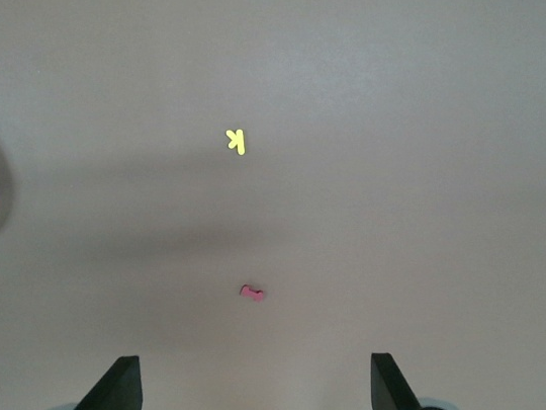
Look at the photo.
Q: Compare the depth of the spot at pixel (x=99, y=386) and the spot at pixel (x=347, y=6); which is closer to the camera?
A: the spot at pixel (x=99, y=386)
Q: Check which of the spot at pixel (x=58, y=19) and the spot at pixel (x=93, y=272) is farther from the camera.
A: the spot at pixel (x=93, y=272)
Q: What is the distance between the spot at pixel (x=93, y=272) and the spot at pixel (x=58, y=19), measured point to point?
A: ~0.336 meters
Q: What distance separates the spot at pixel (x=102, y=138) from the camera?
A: ~0.525 meters
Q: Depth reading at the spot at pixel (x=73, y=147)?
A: ~0.526 meters
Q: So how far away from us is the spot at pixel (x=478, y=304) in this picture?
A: ~0.604 meters
